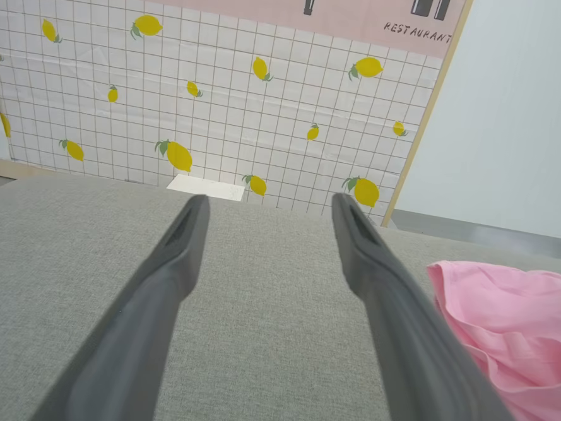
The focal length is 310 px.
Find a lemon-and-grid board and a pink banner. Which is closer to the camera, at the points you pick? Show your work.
Lemon-and-grid board: pixel (221, 98), depth ≈ 86.3 cm
Pink banner: pixel (386, 6), depth ≈ 73.9 cm
Comparison: 73.9 < 86.3
Closer to the camera: pink banner
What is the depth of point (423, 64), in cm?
78.3
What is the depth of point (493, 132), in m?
0.954
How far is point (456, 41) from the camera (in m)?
0.755
